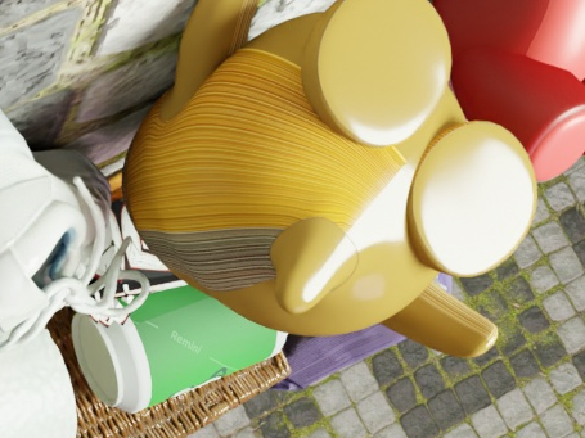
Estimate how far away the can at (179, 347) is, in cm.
82.6
